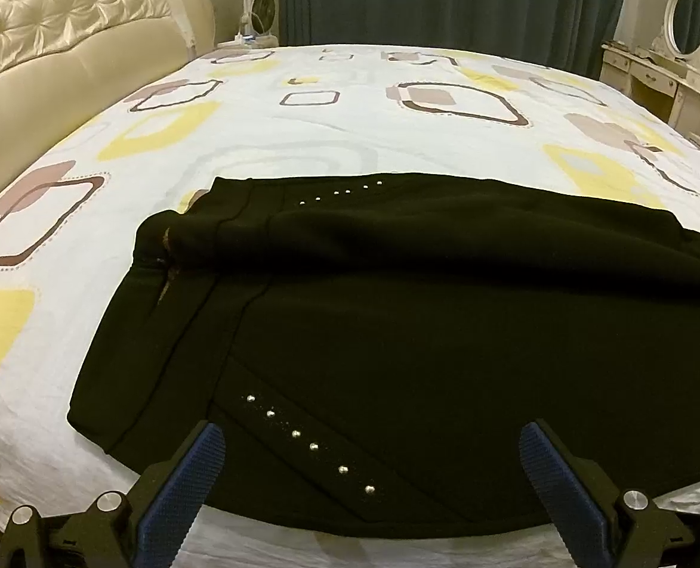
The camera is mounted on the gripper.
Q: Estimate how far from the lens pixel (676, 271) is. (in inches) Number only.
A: 9.5
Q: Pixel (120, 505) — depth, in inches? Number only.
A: 2.3
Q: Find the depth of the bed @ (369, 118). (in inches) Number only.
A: 21.1
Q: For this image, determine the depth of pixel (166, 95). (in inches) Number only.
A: 31.8
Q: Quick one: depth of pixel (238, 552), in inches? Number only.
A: 5.4
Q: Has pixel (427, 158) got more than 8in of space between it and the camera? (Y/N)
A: Y
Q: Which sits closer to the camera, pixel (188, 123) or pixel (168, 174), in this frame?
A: pixel (168, 174)
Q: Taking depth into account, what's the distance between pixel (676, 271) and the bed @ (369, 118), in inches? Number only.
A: 18.5
